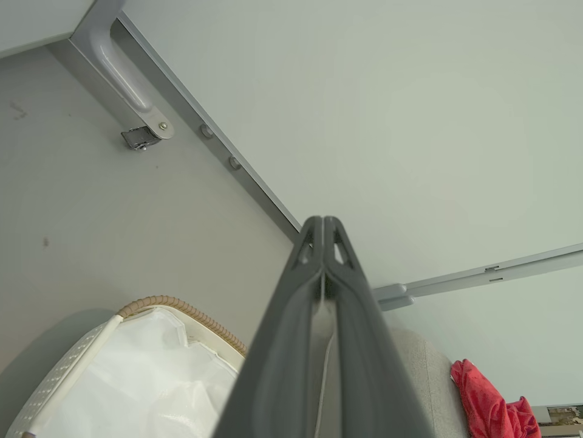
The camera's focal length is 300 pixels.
Please determine how far apart pixel column 582, row 229 and the clothing at column 487, row 404 are. [centimetres] -> 47.0 cm
Checking: how far is the clothing at column 487, row 404 from my camera right now? [centimetres] -> 50.2 cm
From the camera, how far is pixel column 194, row 171? [centimetres] -> 68.9 cm
Which is farther away in this picture, pixel column 526, row 52 or pixel column 582, row 229? -> Pixel column 582, row 229
Please tell me whether pixel column 528, row 331 or pixel column 529, row 259 is farther from the camera. -> Pixel column 528, row 331
Distance from pixel column 529, row 259 to pixel column 194, row 171? [centimetres] -> 87.9 cm
Depth reading at pixel column 509, row 236? [centimetres] -> 68.3 cm
